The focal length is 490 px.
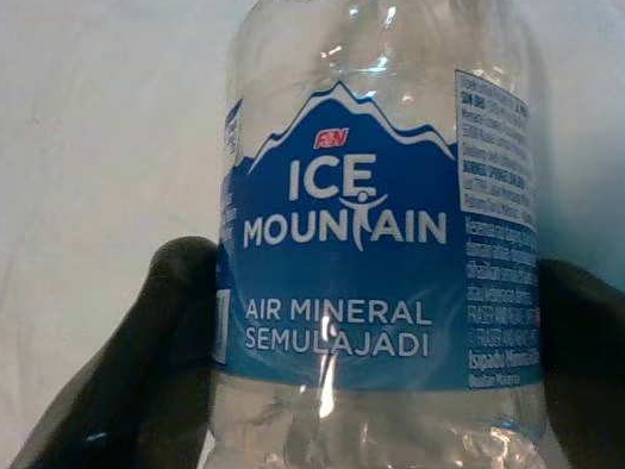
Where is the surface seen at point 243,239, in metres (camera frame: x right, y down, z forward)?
(-0.011, 0.001, 0.078)

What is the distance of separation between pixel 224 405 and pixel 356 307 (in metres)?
0.028

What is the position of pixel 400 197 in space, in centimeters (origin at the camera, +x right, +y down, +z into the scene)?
(1.3, -0.5, 7.0)

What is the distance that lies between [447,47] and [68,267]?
0.165 metres

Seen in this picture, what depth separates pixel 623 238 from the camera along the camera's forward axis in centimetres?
9.5

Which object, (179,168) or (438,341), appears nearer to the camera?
(438,341)

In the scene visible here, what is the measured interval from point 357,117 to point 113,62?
0.519ft

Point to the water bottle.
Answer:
(379, 245)

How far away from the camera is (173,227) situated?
156 millimetres

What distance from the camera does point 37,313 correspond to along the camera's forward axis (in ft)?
0.641

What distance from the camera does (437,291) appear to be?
0.069 m

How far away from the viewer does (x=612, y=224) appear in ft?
0.315

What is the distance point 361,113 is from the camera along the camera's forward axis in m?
0.074

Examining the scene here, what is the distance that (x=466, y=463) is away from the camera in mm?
68

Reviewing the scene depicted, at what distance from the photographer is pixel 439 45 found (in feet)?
0.258

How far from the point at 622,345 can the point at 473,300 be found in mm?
21

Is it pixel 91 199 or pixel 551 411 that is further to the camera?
pixel 91 199

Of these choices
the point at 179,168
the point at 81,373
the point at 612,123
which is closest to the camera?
the point at 81,373
